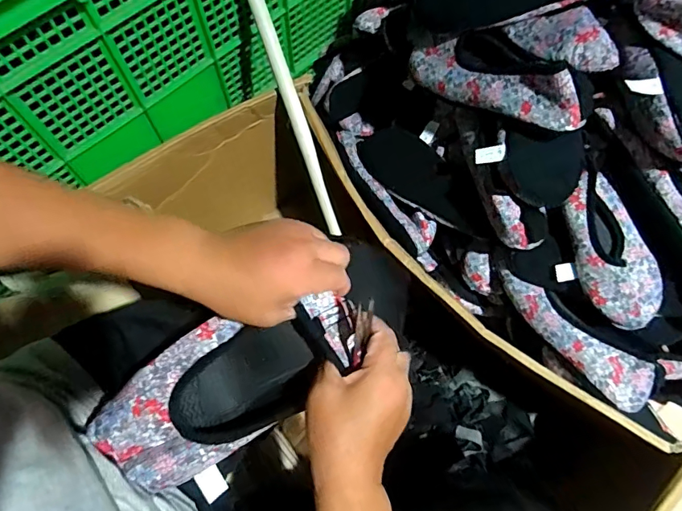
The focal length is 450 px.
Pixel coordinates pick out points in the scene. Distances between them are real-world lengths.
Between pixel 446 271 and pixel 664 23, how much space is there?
0.396 m

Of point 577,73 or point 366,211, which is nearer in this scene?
point 577,73

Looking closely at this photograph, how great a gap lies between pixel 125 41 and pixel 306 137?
0.923 ft

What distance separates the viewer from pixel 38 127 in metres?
0.586

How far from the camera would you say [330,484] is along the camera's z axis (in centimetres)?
31.0

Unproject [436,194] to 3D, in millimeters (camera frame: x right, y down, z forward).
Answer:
(138, -89, 667)

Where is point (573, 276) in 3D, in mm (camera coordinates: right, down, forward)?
(297, 28, 597)

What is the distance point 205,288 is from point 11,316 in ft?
1.180

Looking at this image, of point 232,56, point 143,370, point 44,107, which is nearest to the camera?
point 143,370

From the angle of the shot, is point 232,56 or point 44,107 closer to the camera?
point 44,107

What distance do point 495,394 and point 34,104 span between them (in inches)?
31.45

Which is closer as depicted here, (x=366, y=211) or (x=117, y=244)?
(x=117, y=244)

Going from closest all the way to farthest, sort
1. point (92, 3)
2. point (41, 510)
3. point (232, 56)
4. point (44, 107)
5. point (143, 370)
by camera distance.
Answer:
point (41, 510), point (143, 370), point (92, 3), point (44, 107), point (232, 56)

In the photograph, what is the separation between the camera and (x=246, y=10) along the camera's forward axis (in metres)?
0.721

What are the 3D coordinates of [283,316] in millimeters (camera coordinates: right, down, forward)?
(-45, 47, 346)

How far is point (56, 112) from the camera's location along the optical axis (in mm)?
595

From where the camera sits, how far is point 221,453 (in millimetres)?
358

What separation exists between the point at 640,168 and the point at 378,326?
41.4cm

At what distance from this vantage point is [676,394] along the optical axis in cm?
79.4

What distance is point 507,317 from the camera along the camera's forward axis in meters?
0.709

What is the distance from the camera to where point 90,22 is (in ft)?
1.778

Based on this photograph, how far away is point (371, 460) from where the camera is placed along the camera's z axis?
1.056 ft

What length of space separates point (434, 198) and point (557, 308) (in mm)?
222
